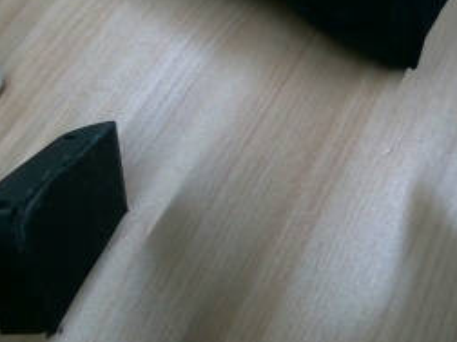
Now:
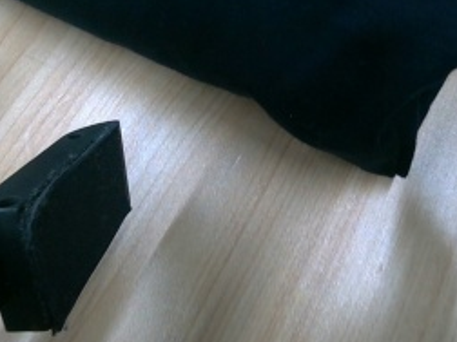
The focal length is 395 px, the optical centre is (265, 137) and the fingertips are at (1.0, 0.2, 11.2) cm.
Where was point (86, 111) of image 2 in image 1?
[115, 18]
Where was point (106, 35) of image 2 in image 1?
out of view
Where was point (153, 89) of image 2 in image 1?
[178, 0]
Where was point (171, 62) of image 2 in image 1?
out of view
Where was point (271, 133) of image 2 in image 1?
[292, 34]
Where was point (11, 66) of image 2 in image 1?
out of view
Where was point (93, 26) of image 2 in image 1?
out of view
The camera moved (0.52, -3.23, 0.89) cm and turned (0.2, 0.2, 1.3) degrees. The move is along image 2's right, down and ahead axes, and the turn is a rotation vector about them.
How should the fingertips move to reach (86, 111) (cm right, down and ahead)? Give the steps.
In image 1: (115, 18)
Lens distortion: small
Corrected for the turn = (115, 18) rotated by (-0.2, -0.2, -1.3) degrees = (111, 23)
Parallax in y = 23 − 111 = -88 px
Pixels from centre = 23 − 137 = -114 px
Depth = (focal length × move down − pixels from centre × move ahead) / parallax = (395 × (-3.23) − (-114) × 0.89) / (-88) = (-1275.85 − (-101.46)) / (-88) = -1174.39 / (-88) = 13.3 cm
Right of the camera = (x − centre x) × depth / focal length = (86 − 265) × 13.3 / 395 = -6.0 cm
Down from the camera = (y − centre y) × depth / focal length = (111 − 137) × 13.3 / 395 = -0.9 cm
From the fingertips = (right, down, depth) − fingertips = (-6.0, -0.9, 13.3) − (1.0, 0.2, 11.2) = (-7.0, -1.1, 2.1) cm
Would the fingertips close on that exact spot? no
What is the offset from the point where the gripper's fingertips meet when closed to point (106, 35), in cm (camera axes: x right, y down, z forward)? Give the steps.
In image 1: out of view, so can't triangulate
Depth ≈ 13.2 cm
Right of the camera = (x − centre x) × depth / focal length = (106 − 265) × 13.2 / 395 = -5.3 cm
Down from the camera = (y − centre y) × depth / focal length = (35 − 137) × 13.2 / 395 = -3.4 cm
From the fingertips = (right, down, depth) − fingertips = (-5.3, -3.4, 13.2) − (1.0, 0.2, 11.2) = (-6.3, -3.6, 2.0) cm
Would the fingertips close on that exact spot? no
